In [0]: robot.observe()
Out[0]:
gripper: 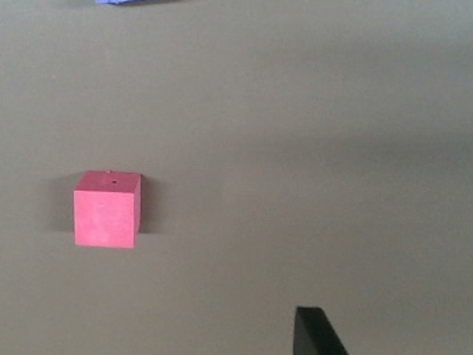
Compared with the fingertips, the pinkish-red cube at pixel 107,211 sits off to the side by 2.0 in to the left.
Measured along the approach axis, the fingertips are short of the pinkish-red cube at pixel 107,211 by 14.3 in.
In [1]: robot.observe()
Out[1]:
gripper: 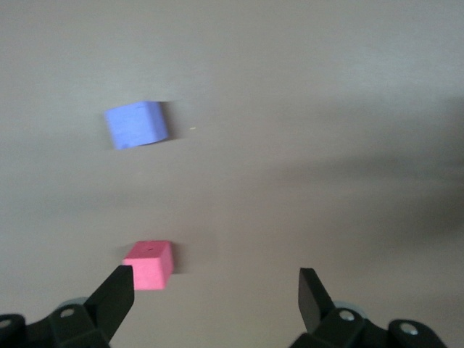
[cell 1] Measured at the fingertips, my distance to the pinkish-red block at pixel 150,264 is 12.8 in.
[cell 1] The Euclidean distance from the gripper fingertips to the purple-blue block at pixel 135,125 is 11.8 in.
